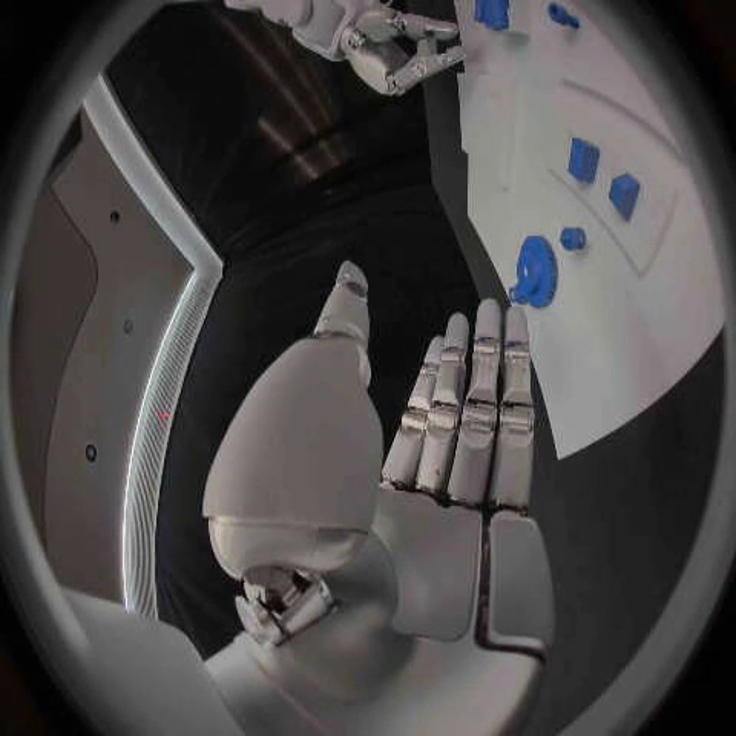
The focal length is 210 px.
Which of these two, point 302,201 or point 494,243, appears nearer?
point 494,243

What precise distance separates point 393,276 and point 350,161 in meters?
0.751

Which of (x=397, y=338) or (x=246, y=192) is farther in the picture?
(x=246, y=192)

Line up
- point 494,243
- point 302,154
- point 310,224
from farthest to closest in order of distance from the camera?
1. point 310,224
2. point 302,154
3. point 494,243

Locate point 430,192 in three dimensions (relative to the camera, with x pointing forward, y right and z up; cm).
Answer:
(107.5, 38.6, 88.5)

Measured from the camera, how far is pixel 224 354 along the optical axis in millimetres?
1101

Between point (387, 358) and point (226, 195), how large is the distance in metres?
1.563

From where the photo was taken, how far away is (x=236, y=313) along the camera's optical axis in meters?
1.217

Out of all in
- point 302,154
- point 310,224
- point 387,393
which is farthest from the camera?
point 310,224

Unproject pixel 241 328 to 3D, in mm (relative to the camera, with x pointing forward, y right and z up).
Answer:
(1135, -789, 200)

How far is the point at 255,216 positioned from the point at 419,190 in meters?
1.229

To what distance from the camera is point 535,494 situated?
0.718 feet

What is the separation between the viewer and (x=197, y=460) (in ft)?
2.896

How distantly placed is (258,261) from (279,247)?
0.206 metres

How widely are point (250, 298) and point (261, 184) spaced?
669mm

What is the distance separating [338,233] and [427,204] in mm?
558

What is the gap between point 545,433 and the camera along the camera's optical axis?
0.201 m

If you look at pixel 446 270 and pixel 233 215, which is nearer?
pixel 446 270

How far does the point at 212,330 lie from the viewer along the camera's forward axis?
1257mm

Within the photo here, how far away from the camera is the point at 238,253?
155.6cm

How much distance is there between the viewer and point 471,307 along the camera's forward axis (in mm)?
747

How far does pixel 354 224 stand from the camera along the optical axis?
1.149 metres

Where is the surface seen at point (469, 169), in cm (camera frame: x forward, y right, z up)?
(25.6, 16.9, 26.6)
